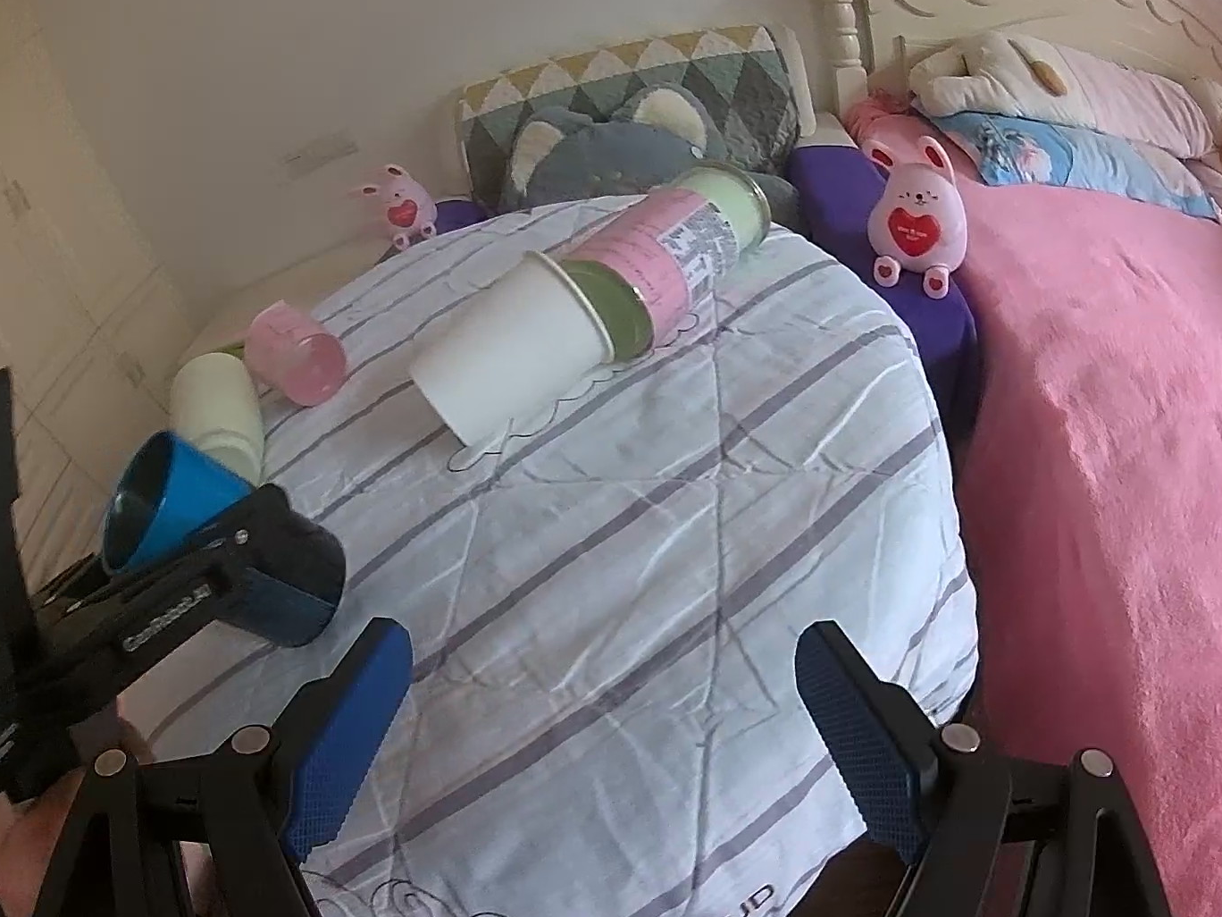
which one is more distant the grey cat plush or the pink cup at pixel (289, 350)
grey cat plush
From this vantage point, how far off is the white paper cup at pixel (528, 338) in metres? Roughly is fine.
0.25
how wide the white paper cup at pixel (528, 338) is in metres? Roughly is fine.
0.09
Depth estimate for the diamond-patterned cushion, please. Give it in metres. Roughly is fine.
0.78
